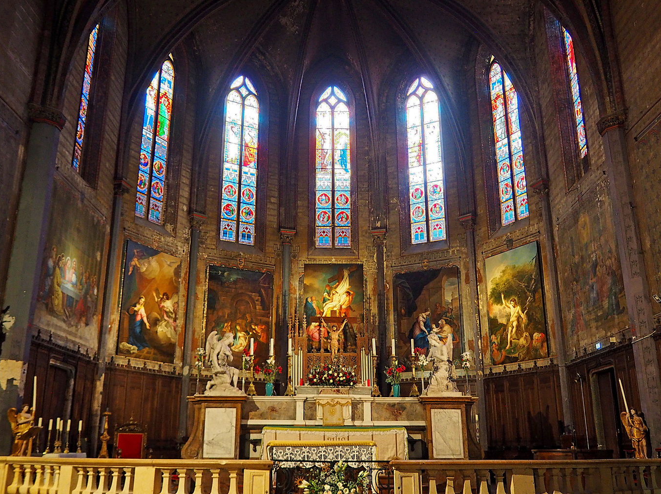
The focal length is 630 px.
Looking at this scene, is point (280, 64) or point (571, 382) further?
point (280, 64)

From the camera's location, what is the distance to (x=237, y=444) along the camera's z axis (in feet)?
44.8

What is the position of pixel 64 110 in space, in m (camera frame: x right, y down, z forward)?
(-7.11, -3.64, 17.02)

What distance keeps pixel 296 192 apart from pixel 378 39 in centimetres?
703

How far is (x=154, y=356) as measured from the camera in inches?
781

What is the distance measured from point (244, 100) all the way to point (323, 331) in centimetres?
1018

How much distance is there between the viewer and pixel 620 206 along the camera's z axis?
14763 millimetres

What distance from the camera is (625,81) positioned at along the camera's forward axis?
15471 millimetres

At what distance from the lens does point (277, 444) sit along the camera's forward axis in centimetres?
1174

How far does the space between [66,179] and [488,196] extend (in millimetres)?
13622

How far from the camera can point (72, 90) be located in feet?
57.0

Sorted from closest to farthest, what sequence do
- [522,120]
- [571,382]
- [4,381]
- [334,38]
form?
[4,381]
[571,382]
[522,120]
[334,38]

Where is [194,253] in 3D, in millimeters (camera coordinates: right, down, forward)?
(-4710, 221, 22007)

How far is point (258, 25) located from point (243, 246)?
8.27m

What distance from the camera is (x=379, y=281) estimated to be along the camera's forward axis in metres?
23.1

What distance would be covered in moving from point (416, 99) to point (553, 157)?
7.71 meters

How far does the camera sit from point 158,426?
19518mm

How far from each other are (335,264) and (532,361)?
26.2 feet

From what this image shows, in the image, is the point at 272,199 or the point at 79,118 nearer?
the point at 79,118

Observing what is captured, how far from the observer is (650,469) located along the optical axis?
8402 mm

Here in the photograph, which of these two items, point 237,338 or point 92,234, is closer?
point 92,234

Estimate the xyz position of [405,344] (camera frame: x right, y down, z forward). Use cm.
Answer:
(263, 343, 2223)

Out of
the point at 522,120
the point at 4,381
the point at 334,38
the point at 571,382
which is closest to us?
the point at 4,381
